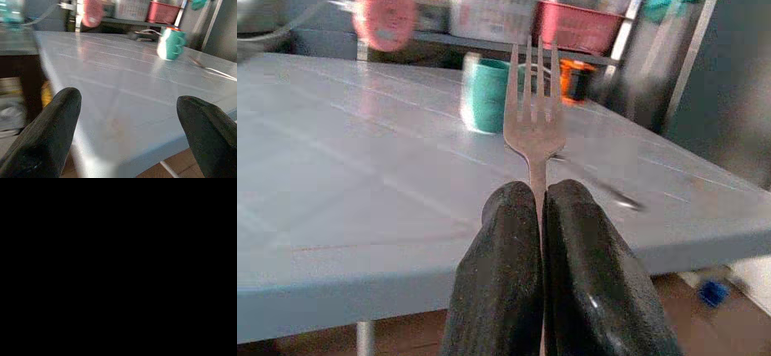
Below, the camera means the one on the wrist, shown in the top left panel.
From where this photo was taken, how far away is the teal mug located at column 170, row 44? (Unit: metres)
~0.475 metres

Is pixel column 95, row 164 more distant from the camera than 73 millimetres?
Yes

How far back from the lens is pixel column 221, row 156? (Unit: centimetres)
~6.1 centimetres

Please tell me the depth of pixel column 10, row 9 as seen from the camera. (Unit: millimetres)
~555 millimetres

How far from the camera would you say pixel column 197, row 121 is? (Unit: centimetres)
~7.8 centimetres

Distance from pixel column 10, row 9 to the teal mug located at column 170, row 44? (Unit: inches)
~23.5 inches

